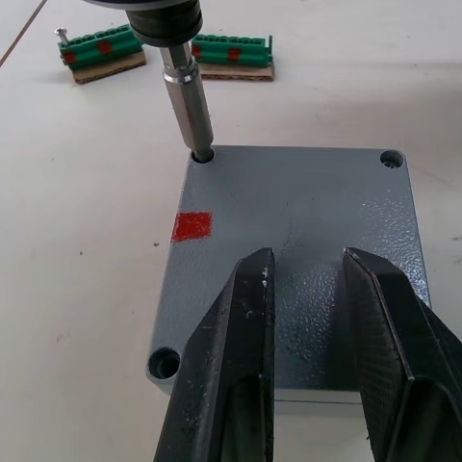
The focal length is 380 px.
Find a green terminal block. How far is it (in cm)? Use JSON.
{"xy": [209, 48], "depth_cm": 22.3}
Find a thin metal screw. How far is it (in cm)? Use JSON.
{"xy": [62, 33], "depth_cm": 21.9}
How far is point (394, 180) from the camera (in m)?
0.122
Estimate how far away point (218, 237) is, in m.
0.110
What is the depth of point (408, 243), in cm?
10.6
